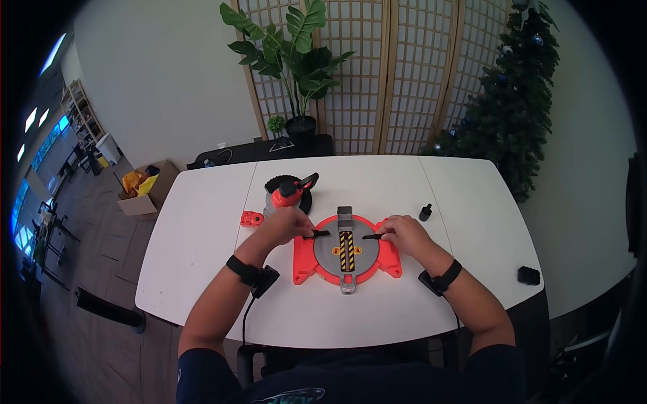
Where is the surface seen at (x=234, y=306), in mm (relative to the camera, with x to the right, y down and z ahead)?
(-165, 178, 307)

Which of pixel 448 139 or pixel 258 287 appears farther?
pixel 448 139

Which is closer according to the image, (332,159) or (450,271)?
(450,271)

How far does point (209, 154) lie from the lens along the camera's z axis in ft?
4.27

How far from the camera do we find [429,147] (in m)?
1.21

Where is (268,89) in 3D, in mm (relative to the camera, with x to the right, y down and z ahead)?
(-354, -685, 1050)

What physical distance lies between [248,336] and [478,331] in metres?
0.49

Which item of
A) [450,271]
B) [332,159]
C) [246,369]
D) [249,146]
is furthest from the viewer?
[249,146]

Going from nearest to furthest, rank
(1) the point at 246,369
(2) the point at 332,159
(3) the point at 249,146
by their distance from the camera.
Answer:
(1) the point at 246,369 → (2) the point at 332,159 → (3) the point at 249,146

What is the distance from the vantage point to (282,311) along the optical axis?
1.390 ft

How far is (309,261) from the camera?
458mm

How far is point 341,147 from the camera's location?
4.654 feet

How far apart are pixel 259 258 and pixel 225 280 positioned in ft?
0.25

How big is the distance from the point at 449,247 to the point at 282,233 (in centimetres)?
44.7

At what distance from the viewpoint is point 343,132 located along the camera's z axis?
4.312 ft

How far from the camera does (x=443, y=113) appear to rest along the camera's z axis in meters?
1.14

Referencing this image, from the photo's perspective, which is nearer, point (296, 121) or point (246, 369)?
point (246, 369)

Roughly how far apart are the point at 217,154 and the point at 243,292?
3.978 feet

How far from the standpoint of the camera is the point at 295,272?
0.45 meters

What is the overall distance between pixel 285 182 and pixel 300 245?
6.07 inches

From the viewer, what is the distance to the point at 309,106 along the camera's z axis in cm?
115.1

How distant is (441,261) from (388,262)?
138 mm

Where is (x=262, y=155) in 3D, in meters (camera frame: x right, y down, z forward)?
(-0.410, -0.314, 1.222)
